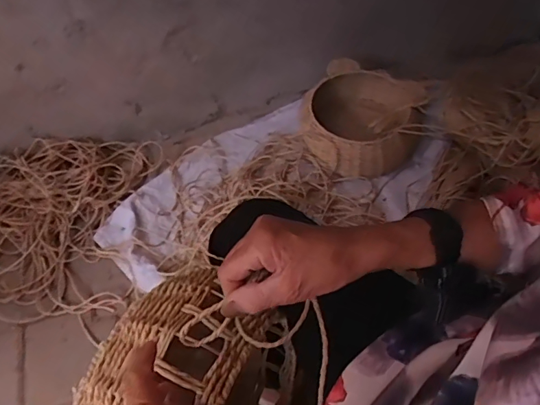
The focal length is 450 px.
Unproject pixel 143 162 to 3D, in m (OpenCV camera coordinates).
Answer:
(-0.361, -0.115, 1.301)

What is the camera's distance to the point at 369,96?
133.9 cm

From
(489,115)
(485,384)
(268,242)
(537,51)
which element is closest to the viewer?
(485,384)

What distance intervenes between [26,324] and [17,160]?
1.436ft

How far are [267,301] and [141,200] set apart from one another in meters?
0.892

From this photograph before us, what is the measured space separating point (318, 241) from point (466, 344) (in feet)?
0.655

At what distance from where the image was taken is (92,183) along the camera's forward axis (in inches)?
47.65

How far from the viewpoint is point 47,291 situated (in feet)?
3.501

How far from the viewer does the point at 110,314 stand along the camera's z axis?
3.383 feet

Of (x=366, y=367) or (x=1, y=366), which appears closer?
(x=366, y=367)

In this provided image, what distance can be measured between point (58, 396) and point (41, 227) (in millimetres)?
430

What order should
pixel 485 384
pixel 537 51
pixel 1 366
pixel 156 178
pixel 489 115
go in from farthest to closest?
pixel 537 51
pixel 156 178
pixel 489 115
pixel 1 366
pixel 485 384

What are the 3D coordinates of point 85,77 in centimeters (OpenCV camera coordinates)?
(-44.9, -30.6, 111.4)

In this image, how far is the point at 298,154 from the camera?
3.953 feet

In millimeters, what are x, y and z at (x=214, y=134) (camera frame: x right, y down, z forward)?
(-172, -211, 1403)

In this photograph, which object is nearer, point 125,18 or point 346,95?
point 125,18

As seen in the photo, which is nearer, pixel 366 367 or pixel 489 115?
pixel 366 367

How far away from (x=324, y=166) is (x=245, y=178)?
215 millimetres

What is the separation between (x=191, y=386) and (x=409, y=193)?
2.877 feet

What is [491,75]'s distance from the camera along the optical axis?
1.373 m

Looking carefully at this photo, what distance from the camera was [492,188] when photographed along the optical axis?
40.82 inches

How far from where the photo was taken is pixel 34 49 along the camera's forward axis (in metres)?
1.019

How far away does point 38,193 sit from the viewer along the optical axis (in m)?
1.178
